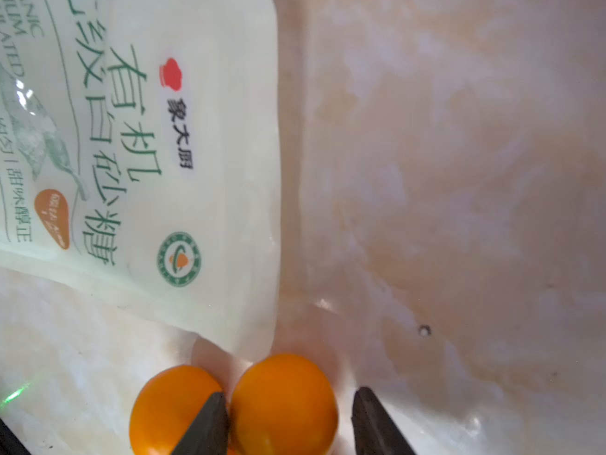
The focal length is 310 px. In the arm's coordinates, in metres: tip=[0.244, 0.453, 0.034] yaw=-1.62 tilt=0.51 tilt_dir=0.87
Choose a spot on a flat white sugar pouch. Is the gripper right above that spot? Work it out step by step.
Flat white sugar pouch: pixel (74, 132)
Going straight down, the gripper lands at: (286, 407)
Error right in the picture ≈ -0.094 m
Error up in the picture ≈ 0.079 m
Picture right, in the arm's axes = (cos(yaw), sin(yaw)) = (cos(-1.62), sin(-1.62)) = (-0.049, -0.999)
Picture up, in the arm's axes = (-sin(yaw), cos(yaw)) = (0.999, -0.049)
Move = error right × picture right + error up × picture up = -0.094 × (-0.049, -0.999) + 0.079 × (0.999, -0.049) = (0.084, 0.090) m
Target = tip + move = (0.244, 0.453) + (0.084, 0.090) = (0.328, 0.543) m
Distance to move = √(0.084² + 0.090²) = 0.123 m
Lined up (within 0.02 m)? 0.123 ≥ 0.02, so no
